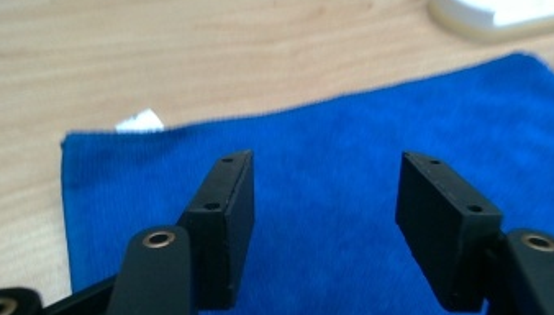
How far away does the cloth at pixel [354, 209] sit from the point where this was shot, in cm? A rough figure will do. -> Approximately 17 cm.
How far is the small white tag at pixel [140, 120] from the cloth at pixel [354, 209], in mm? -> My estimate is 121 mm.
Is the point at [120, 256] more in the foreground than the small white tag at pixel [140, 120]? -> Yep
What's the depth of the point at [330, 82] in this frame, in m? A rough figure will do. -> Maybe 0.22 m.
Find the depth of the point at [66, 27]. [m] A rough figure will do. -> About 0.24 m.
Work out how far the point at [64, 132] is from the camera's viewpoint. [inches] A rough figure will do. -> Somewhere near 7 in.
